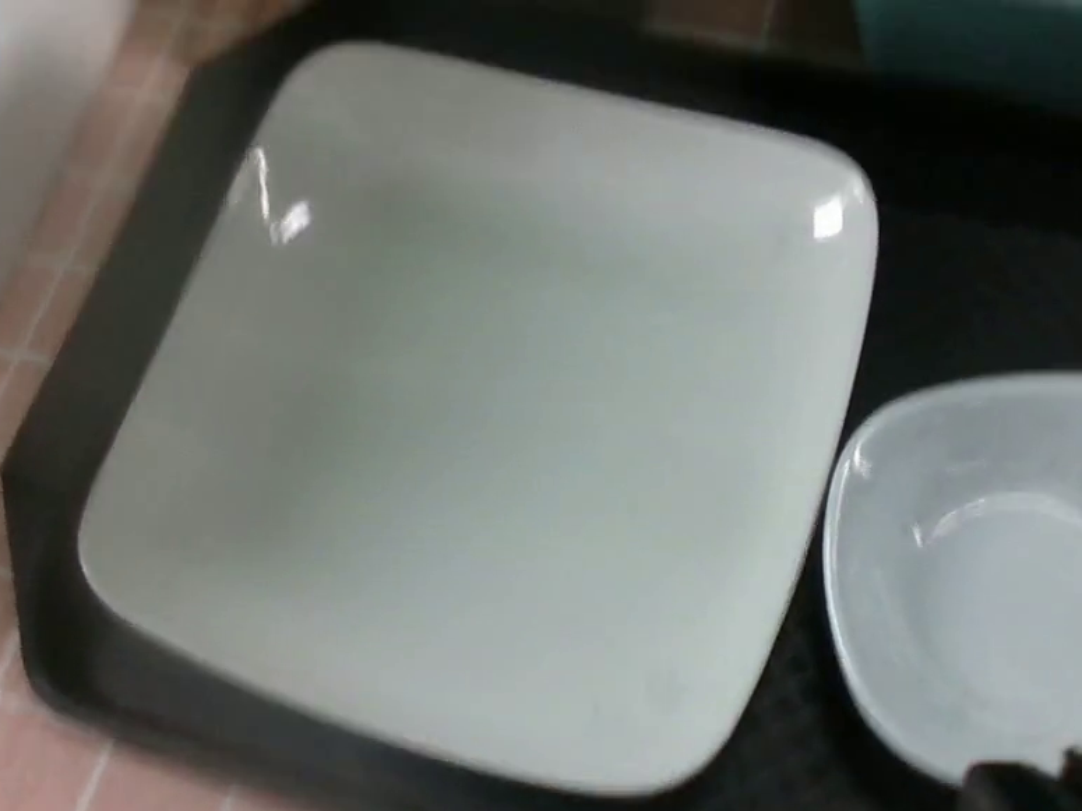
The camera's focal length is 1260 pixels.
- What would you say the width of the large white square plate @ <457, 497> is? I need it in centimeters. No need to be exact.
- 25 cm
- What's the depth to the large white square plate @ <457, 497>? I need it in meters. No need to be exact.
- 0.45 m
